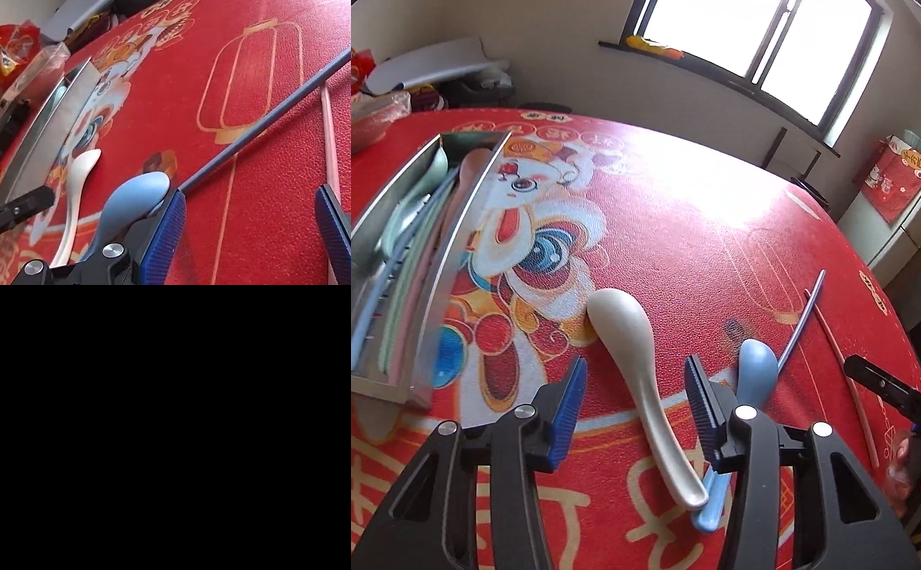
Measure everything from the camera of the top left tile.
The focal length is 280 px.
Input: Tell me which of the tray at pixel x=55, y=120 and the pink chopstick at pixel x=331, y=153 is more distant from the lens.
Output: The farther one is the tray.
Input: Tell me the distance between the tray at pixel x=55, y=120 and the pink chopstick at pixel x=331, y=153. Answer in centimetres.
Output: It comes to 35.9 cm.
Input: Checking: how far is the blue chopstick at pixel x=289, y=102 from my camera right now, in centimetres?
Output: About 16.4 cm.
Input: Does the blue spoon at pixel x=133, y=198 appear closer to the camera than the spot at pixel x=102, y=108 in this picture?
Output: yes
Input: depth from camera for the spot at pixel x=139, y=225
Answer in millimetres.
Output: 103 mm, roughly.
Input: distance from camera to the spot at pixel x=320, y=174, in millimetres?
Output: Looks like 132 mm.
